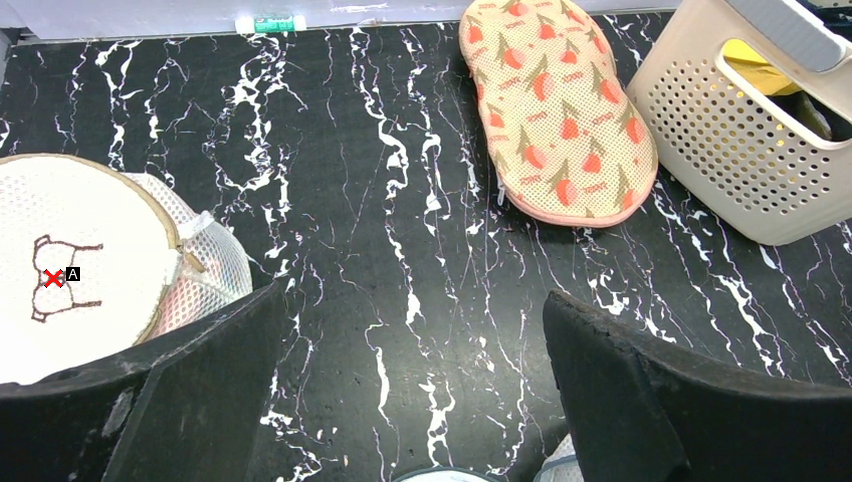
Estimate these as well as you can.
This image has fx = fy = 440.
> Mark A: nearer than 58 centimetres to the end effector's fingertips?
Yes
